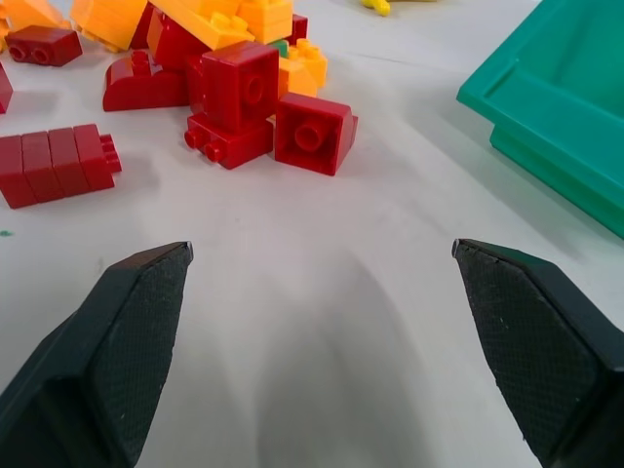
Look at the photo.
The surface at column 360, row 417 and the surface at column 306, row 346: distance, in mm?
26 mm
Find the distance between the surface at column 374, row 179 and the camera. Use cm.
18.3 cm
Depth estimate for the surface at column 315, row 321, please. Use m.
0.127 m
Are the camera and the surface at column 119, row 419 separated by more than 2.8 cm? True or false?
True
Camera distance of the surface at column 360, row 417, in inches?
4.2 in
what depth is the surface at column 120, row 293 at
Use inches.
2.7 in
